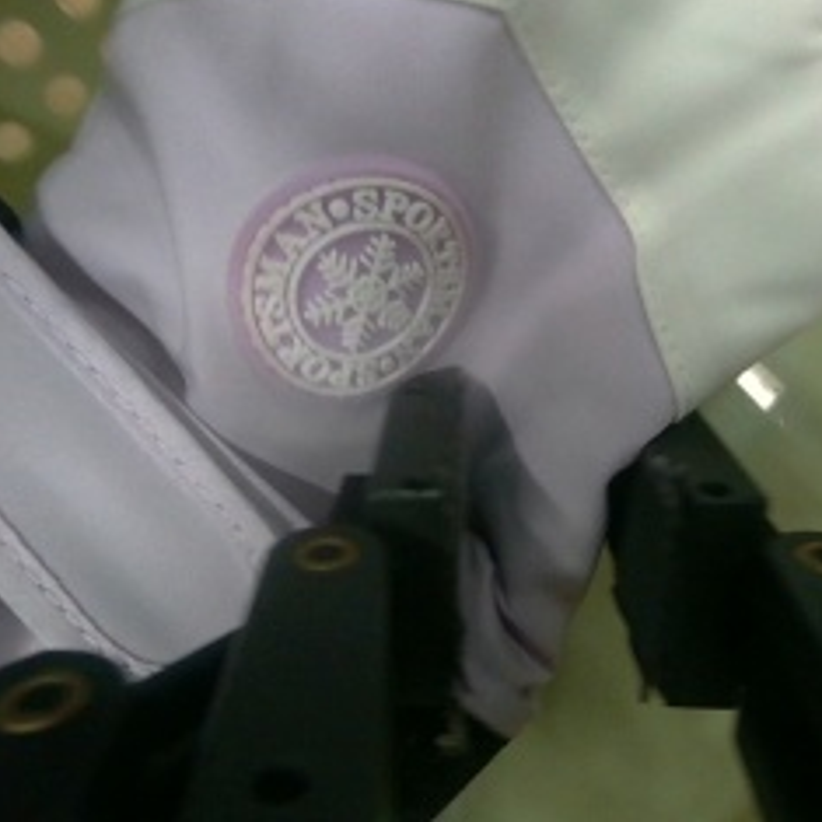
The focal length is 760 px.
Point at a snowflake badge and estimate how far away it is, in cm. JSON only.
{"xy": [351, 271], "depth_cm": 8.3}
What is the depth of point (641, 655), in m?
0.083
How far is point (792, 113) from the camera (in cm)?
8.0
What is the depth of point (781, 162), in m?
0.080
